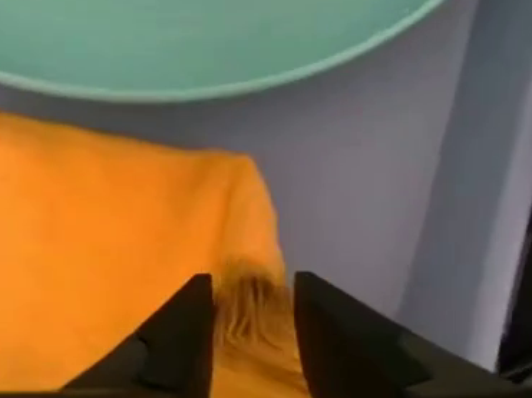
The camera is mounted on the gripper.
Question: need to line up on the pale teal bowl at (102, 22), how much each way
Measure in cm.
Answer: 4.2 centimetres to the left; 6.0 centimetres up.

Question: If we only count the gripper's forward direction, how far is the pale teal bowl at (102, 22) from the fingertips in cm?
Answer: 5.6 centimetres.

